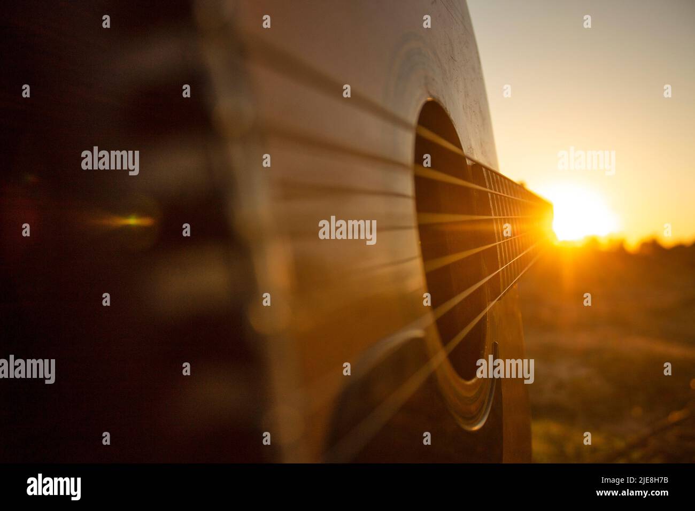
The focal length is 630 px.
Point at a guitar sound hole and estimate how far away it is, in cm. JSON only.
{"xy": [454, 236], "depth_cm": 22.7}
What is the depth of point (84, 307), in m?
0.107
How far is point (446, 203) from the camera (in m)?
0.220
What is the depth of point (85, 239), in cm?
10.7
